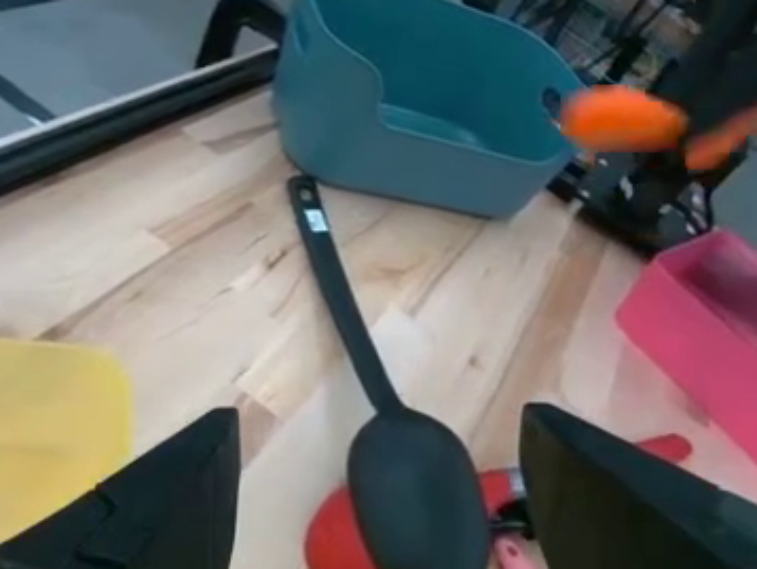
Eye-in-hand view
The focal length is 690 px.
Q: Is the gripper going to be short of the black ladle at (388, 470) even after moving 33 centimeters in the direction it points? True or false?
A: false
